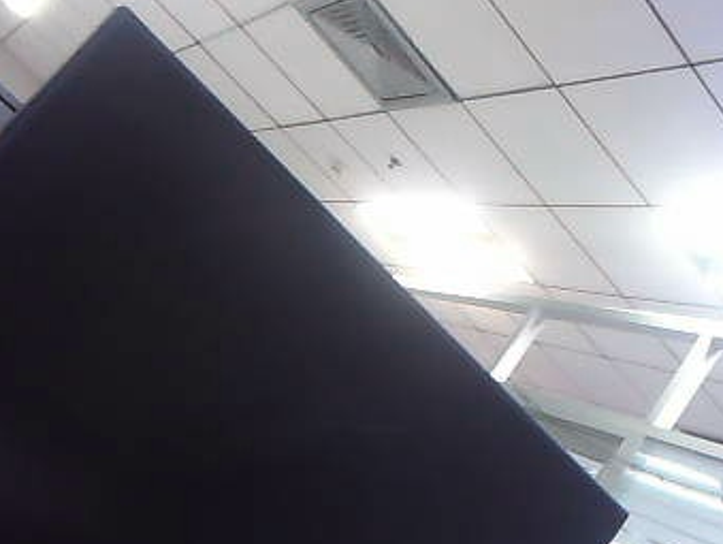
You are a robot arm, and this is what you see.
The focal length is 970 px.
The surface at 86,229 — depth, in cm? Maybe 63.1 cm.
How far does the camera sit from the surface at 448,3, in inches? I'd say 145.4 in.
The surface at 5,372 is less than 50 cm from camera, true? no
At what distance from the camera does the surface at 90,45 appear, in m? Roughly 0.629 m.
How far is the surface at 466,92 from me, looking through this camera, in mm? Around 4115 mm.
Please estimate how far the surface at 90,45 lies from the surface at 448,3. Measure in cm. Best guess: 322.3 cm.
